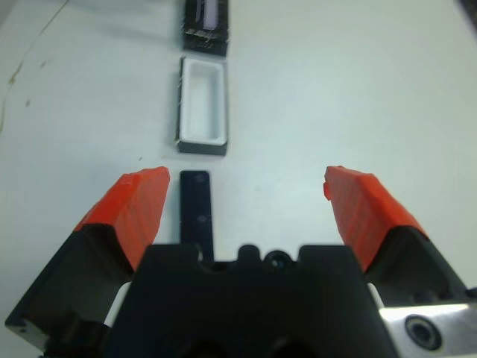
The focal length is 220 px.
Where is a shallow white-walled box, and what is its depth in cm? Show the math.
Pixel: (203, 123)
Opposite edges: (179, 104), (227, 107)
Apparent span = √((227 − 179)² + (107 − 104)²) = 48 px
Physical span ≈ 4.6 cm
Depth = focal length × physical span / apparent span = 220 × 4.6 / 48 = 21.1 cm
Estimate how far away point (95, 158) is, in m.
0.20
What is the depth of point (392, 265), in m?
0.08
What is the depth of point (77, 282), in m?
0.06
